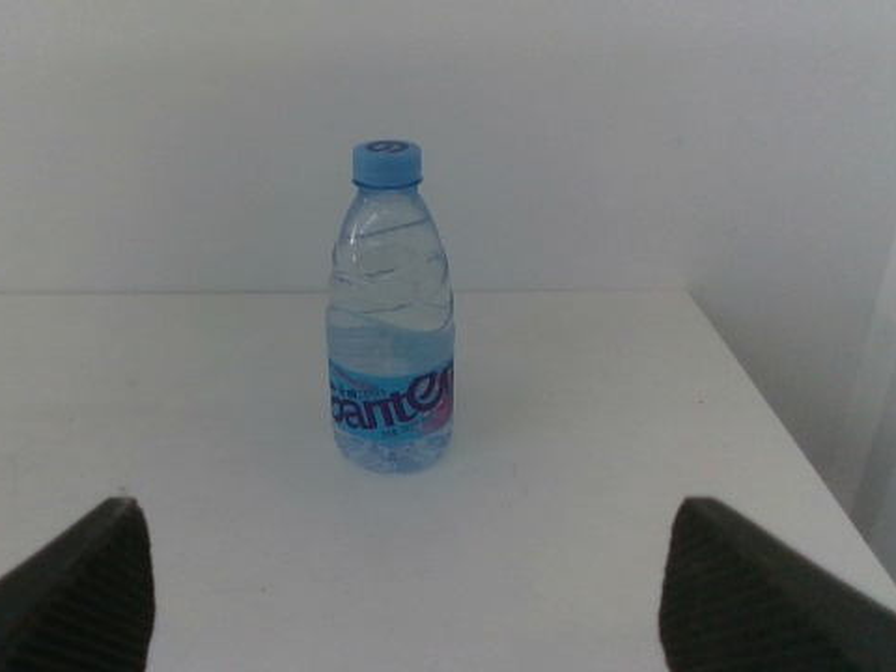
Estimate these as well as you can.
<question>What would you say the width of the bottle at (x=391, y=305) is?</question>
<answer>about 2.5in</answer>
